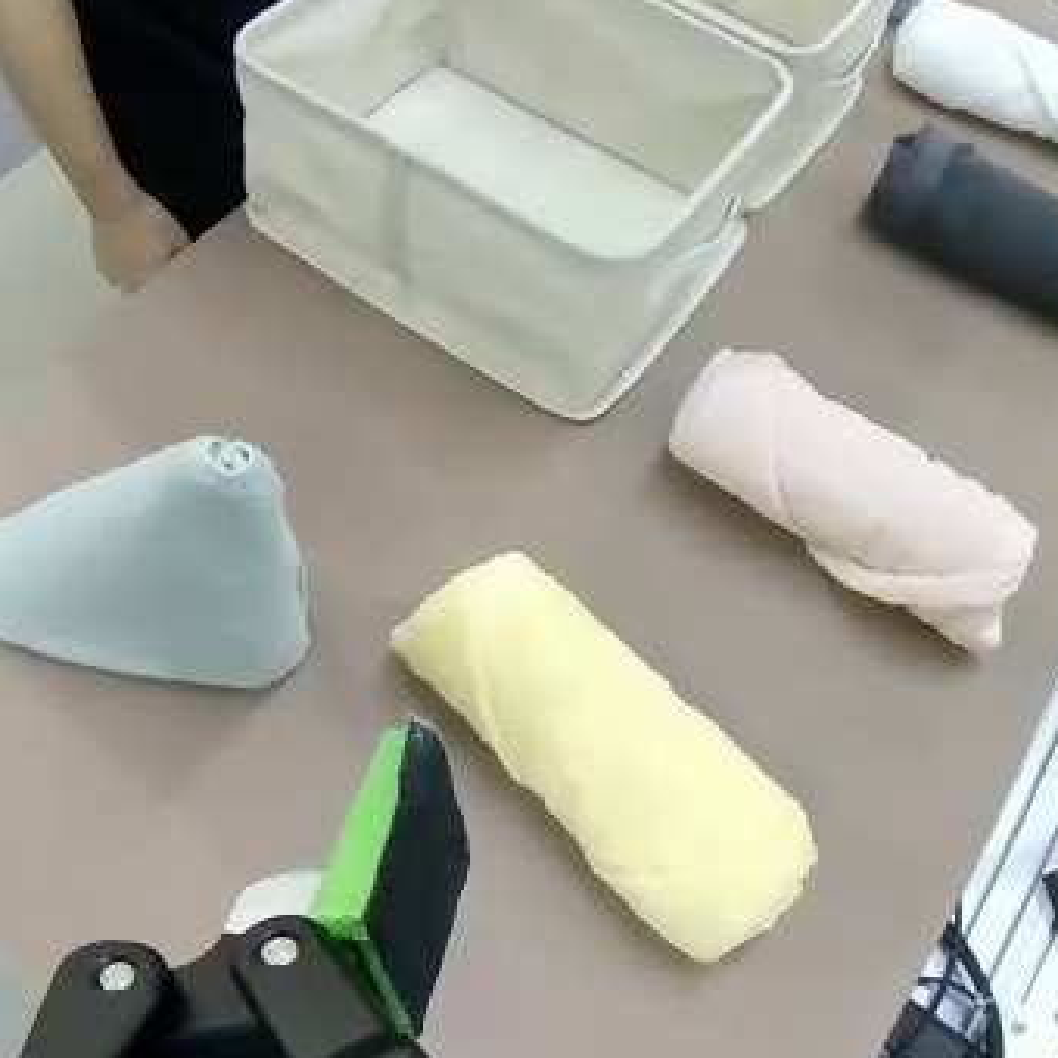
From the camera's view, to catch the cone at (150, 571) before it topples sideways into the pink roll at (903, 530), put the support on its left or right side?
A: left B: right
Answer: B
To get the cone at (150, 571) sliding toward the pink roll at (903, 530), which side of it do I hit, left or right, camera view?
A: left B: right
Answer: A
